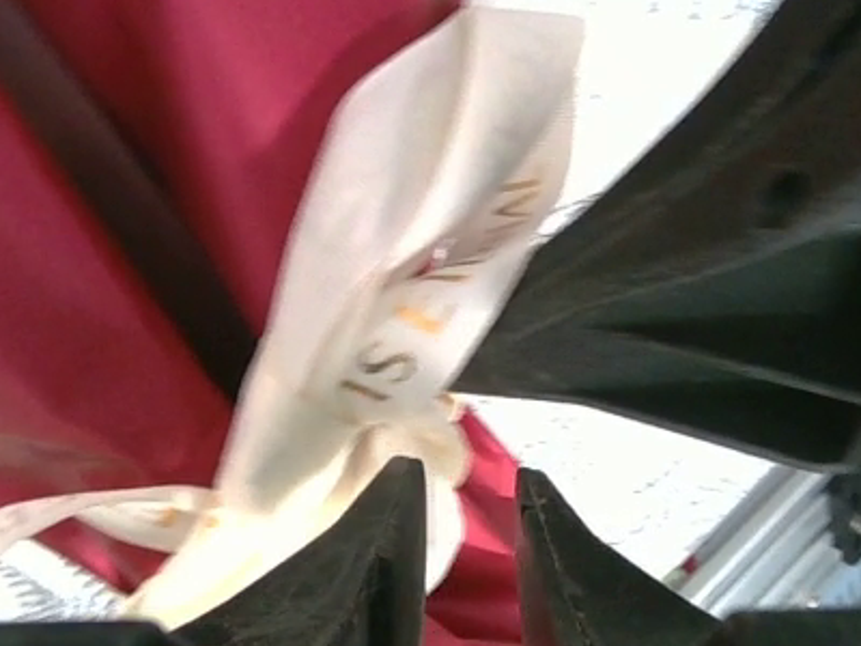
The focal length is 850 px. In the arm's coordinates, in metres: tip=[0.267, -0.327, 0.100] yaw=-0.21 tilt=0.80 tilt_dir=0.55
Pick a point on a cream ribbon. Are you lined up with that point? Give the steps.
Cream ribbon: pixel (438, 177)
Spot straight below the gripper: (439, 462)
Gap right in the picture ≈ 0.000 m
Gap up in the picture ≈ 0.051 m
Picture right, in the arm's axes = (cos(yaw), sin(yaw)) = (cos(-0.21), sin(-0.21)) = (0.978, -0.208)
Picture up, in the arm's axes = (-sin(yaw), cos(yaw)) = (0.208, 0.978)
Move = gap right * picture right + gap up * picture up = 0.000 * (0.978, -0.208) + 0.051 * (0.208, 0.978) = (0.011, 0.050) m
Goal = tip + move = (0.267, -0.327) + (0.011, 0.050) = (0.278, -0.277) m
Length of the move = sqrt(0.011^2 + 0.050^2) = 0.051 m
Lined up (within 0.02 m)? 0.051 >= 0.02, so no
